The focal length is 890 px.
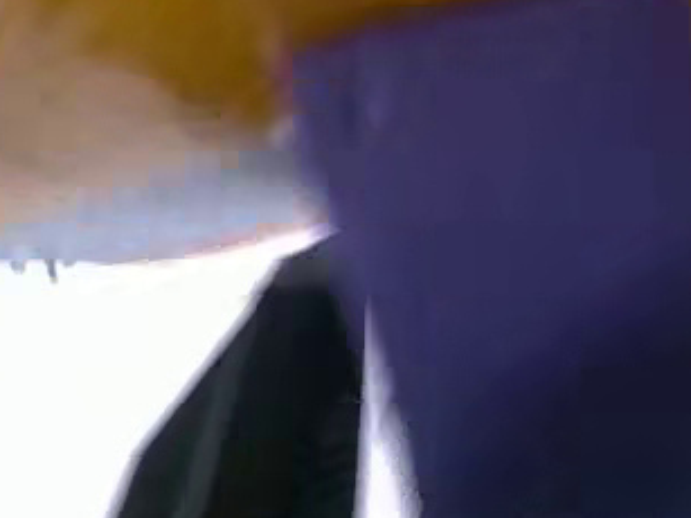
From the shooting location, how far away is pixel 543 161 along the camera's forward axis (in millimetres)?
57

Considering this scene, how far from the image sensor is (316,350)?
7.7 cm

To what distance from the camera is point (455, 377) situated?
0.201 ft

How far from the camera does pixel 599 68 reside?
5.5cm

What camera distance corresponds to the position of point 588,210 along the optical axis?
5.8cm

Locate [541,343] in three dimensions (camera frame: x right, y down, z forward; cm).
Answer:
(1.3, 0.6, 6.0)

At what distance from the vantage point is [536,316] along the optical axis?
0.060 meters

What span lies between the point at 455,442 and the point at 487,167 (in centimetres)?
2.0

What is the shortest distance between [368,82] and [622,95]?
0.017 meters

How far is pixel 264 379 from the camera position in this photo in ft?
0.243

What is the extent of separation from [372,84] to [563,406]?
2.6 cm

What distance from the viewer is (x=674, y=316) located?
60mm

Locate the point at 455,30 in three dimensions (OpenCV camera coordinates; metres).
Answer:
(0.007, -0.014, 0.055)

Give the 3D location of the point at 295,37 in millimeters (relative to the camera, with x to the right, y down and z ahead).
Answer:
(-3, -14, 58)

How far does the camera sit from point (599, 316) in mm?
60
